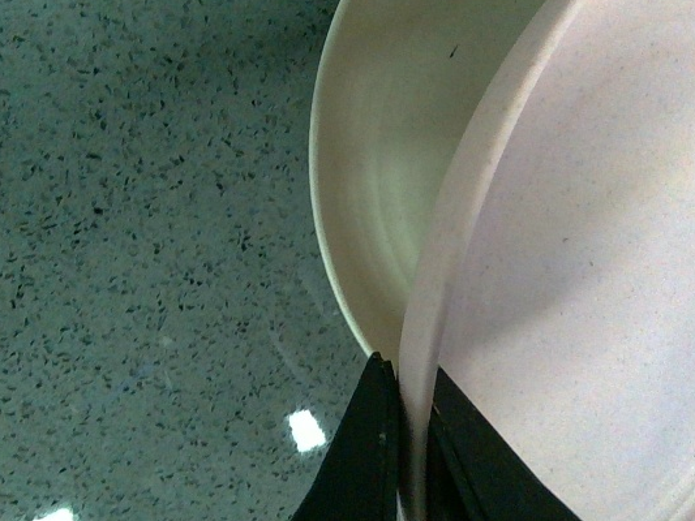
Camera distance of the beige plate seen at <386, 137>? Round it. 18 centimeters
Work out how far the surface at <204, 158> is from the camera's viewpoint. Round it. 17 centimeters
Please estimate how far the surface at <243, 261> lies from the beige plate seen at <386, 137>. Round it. 7 centimeters
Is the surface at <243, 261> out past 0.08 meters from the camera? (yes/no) yes
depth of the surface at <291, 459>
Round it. 19 centimeters
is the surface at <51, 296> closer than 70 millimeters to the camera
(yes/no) no
